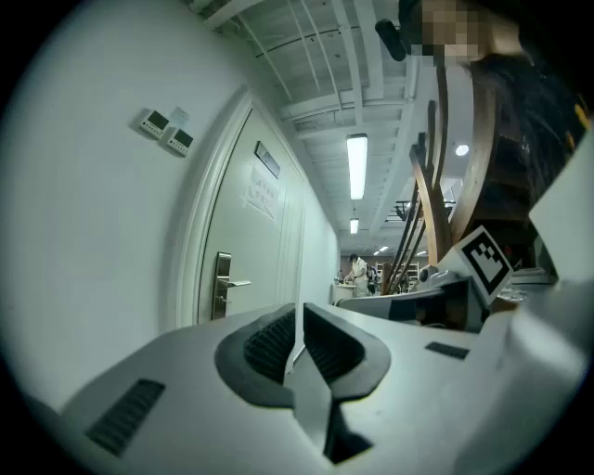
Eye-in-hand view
What distance is the surface at [320, 241] from the camera at, in mm? Answer: Looks like 2211 mm.
From the camera's point of view, is the lock plate or the surface at [322, 148] farther away? If it isn't there, say "can't see it". Answer: The surface at [322, 148] is further away.
